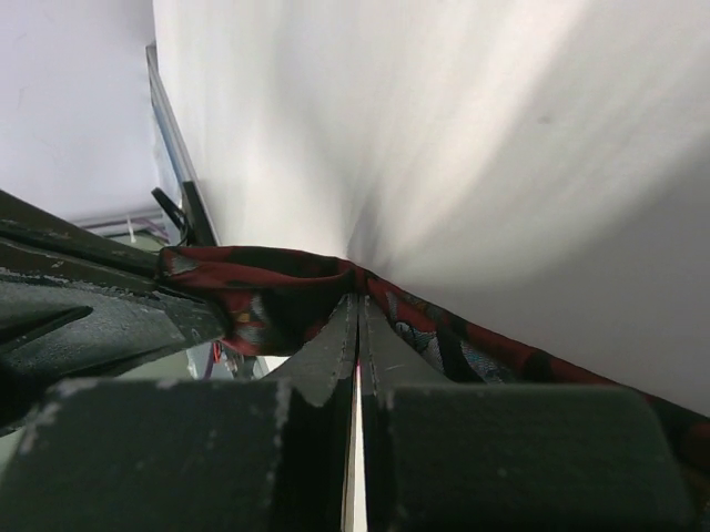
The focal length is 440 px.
<question>distance camera the spot at pixel column 159, row 182</question>
<answer>roughly 64.2 cm</answer>
<question>Estimate the true distance between the spot at pixel column 508, row 298 and the spot at pixel column 348, row 49.</question>
<answer>roughly 8.7 cm</answer>
<question>What's the distance from my viewpoint to the spot at pixel column 484, row 88?</question>
<answer>roughly 8.9 cm</answer>
<question>What's the distance from my viewpoint to the spot at pixel column 499, row 134?</question>
<answer>roughly 8.8 cm</answer>
<question>Which has the lower depth value, the spot at pixel column 672, row 161 or the spot at pixel column 348, row 49?</question>
<answer>the spot at pixel column 672, row 161</answer>
